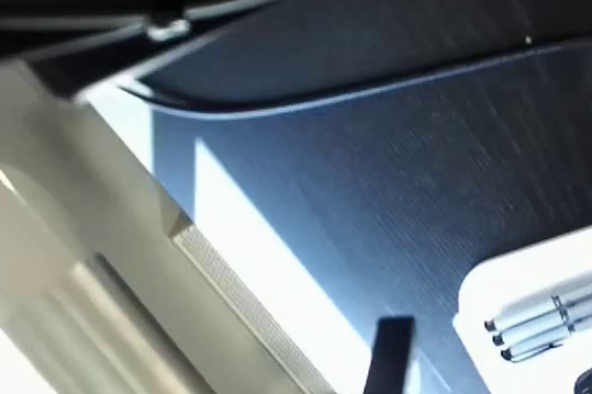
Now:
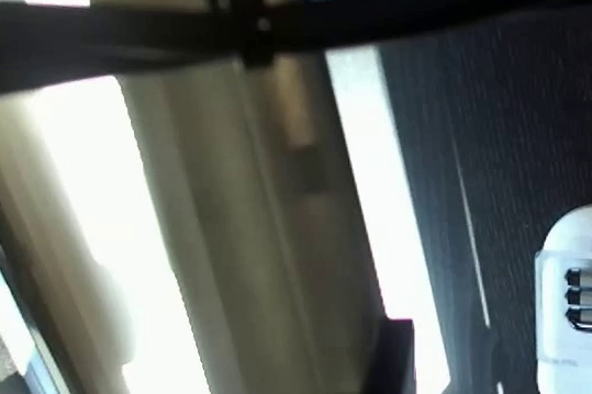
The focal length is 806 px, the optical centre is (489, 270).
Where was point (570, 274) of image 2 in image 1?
[487, 324]
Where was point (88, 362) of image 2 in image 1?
out of view
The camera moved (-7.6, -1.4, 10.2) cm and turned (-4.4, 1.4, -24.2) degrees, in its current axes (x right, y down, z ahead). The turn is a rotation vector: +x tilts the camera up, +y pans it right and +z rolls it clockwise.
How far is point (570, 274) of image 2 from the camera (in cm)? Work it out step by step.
Same point in image 1: (487, 324)
Lens distortion: small
Without the rotation = (487, 324) rotated by (4.4, -1.4, 24.2) degrees = (459, 254)
Disparity in x = 459 − 570 = -111 px
Pixels from centre = 459 − 489 = -30 px
Depth = (focal length × move right − pixels from centre × move ahead) ÷ disparity = (806 × (-7.6) − (-30) × 10.2) ÷ (-111) = (-6125.6 − (-306)) ÷ (-111) = -5819.6 ÷ (-111) = 52.4 cm
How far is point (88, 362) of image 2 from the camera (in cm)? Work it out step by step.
Same point in image 1: out of view, so can't triangulate
Estimated depth ≈ 62.0 cm
